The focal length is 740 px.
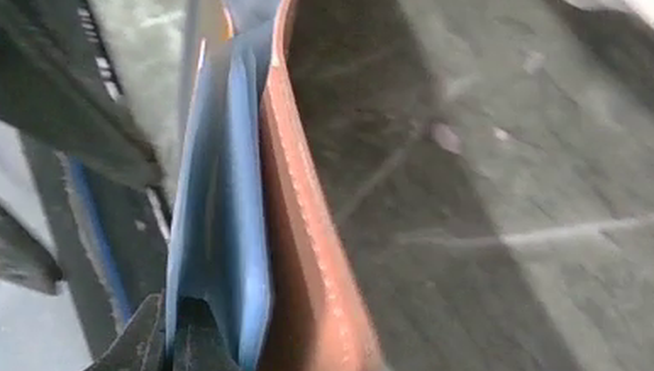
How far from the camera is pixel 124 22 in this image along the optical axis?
30.8 centimetres

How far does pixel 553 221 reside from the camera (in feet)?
0.551

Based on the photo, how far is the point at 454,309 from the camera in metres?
0.191

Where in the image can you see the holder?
(307, 275)

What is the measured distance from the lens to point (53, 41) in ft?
0.540

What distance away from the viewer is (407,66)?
194mm

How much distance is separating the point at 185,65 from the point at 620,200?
165 millimetres

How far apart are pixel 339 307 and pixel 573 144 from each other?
8.2 cm

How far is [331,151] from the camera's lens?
219 mm

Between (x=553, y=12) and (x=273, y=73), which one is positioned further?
(x=553, y=12)

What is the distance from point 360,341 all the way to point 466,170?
0.091 m

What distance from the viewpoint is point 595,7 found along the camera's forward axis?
0.334 feet

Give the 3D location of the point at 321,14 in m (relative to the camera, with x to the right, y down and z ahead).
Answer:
(-0.003, -0.049, 0.214)

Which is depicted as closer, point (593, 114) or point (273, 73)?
point (273, 73)

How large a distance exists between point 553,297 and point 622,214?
25mm

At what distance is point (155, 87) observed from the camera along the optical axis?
11.52 inches

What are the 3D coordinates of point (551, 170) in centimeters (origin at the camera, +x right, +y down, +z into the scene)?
(4.7, -0.3, 16.7)

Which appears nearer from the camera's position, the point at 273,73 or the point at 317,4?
the point at 273,73
